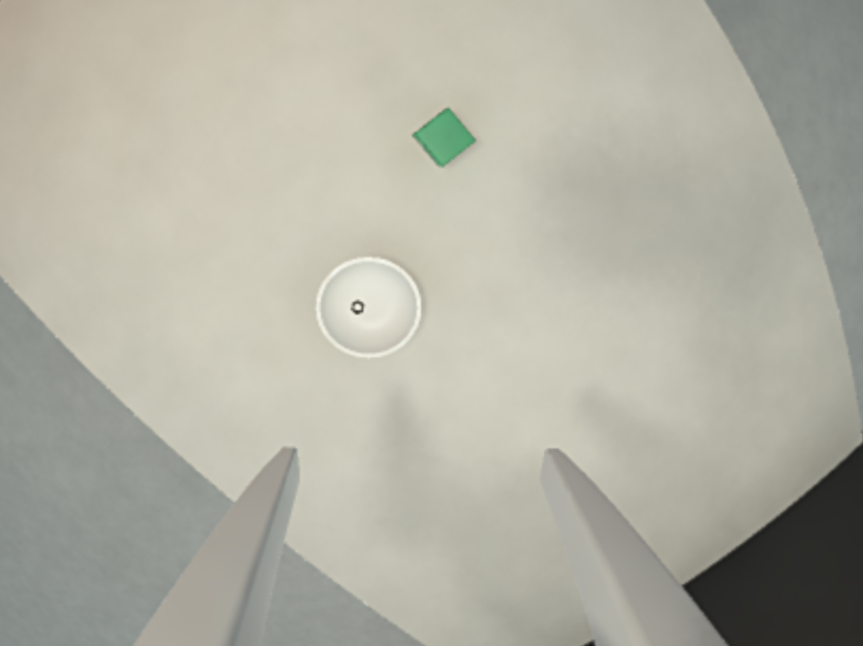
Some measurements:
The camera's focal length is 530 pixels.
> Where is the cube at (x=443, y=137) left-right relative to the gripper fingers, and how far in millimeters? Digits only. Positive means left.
-22
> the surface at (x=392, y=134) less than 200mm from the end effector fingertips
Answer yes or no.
No.
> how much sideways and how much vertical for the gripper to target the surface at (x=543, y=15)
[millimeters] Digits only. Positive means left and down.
[-100, -227]
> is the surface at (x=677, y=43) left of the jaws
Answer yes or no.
No.
